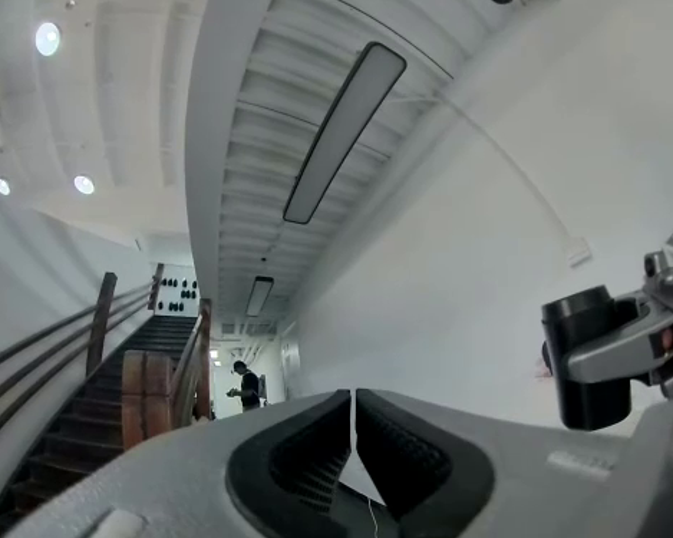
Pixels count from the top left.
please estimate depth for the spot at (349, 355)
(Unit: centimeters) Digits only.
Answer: 180.4
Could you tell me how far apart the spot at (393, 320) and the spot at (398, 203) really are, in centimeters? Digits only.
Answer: 81.8
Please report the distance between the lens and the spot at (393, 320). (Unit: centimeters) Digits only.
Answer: 136.8
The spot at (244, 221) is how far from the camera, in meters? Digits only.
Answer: 2.010
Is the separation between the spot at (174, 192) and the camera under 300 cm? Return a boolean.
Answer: False
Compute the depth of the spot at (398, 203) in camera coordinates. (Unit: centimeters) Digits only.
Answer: 146.2
